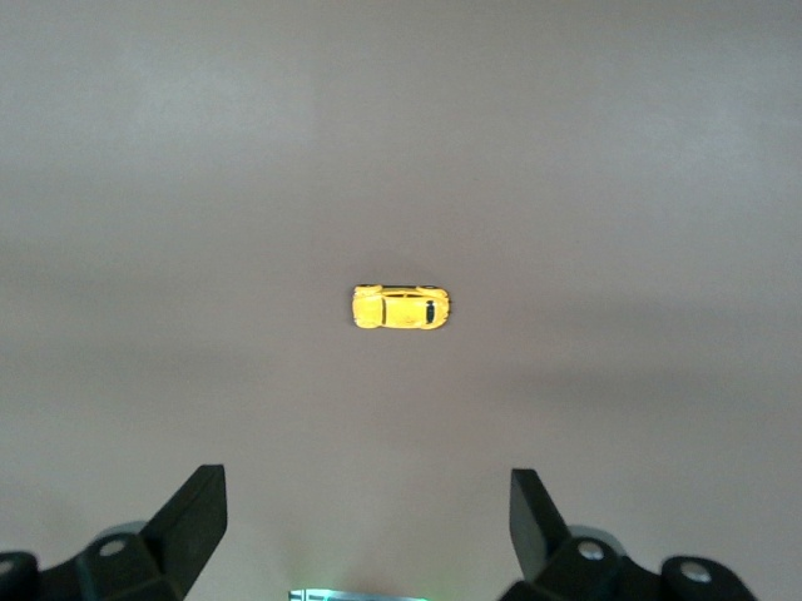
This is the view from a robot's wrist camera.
> how far the car at (407,307) from gripper fingers
Options: 14.0 inches | 23.5 inches
14.0 inches
